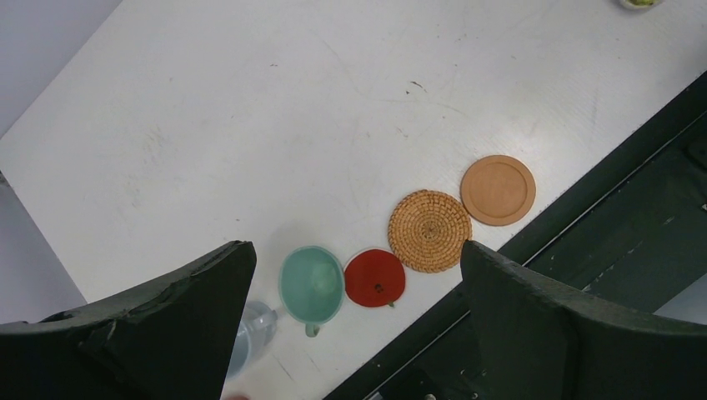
Would a rule saying the gripper must be to the right of the mint green cup at pixel <312, 283>, in the camera's view, be satisfied?
Answer:
yes
In the camera image, does the mint green cup at pixel <312, 283> fail to be on the gripper's right?
Answer:
yes
